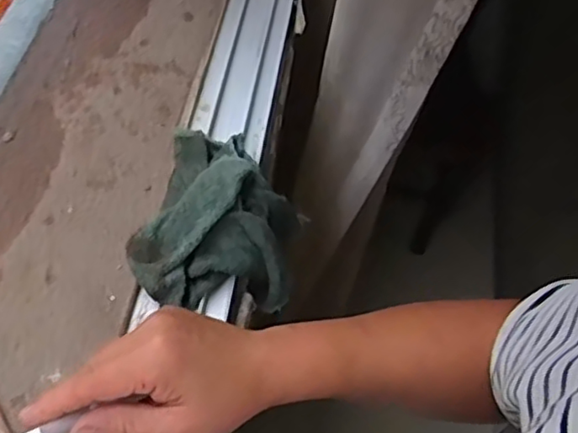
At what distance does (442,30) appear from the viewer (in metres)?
0.56

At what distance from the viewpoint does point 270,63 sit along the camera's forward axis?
0.58m

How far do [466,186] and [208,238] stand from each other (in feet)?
3.83

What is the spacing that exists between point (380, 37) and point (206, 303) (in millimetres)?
335

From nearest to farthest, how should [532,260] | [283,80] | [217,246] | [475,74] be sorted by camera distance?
[217,246] < [283,80] < [475,74] < [532,260]

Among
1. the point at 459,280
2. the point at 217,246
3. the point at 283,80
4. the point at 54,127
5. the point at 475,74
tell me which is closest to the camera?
the point at 217,246

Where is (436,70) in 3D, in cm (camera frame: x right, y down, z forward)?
(14.8, -14.7, 60.6)

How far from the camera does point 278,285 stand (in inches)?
18.77

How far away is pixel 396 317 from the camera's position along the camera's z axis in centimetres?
41.7

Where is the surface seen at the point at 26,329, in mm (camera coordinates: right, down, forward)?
(-179, 77, 434)

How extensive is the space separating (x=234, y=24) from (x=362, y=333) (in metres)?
0.36

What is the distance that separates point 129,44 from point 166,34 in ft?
0.12

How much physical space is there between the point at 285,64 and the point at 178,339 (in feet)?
1.11

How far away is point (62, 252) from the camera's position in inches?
18.39

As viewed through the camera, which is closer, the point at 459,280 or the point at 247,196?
the point at 247,196

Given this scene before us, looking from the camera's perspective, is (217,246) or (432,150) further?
(432,150)

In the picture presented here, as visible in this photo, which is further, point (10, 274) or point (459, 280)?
point (459, 280)

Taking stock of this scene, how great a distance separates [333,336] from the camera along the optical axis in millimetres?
401

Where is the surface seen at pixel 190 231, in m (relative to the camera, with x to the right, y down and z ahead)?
(-0.069, 0.010, 0.437)

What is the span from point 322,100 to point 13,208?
361 mm

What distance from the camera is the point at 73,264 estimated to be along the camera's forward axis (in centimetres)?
46.2

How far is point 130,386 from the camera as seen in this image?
340 mm

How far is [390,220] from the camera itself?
143.6 centimetres
